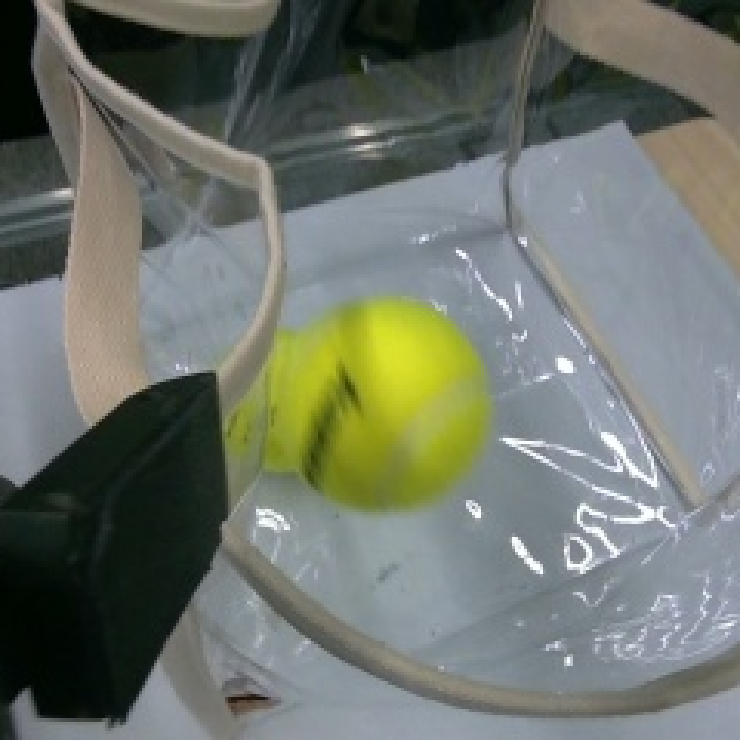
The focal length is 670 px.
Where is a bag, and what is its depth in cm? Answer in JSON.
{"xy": [645, 180], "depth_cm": 43.3}
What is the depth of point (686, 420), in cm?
35.3
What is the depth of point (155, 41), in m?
0.210
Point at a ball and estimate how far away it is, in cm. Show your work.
Location: (349, 411)
Edges: (379, 300), (379, 510)
Span in pixels = 510 − 300 = 210 px
Real span ≈ 10.3 cm
Distance from the camera = focal length × real span ÷ span in pixels = 670 × 10.3 ÷ 210 = 32.9 cm
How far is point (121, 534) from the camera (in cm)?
6.7
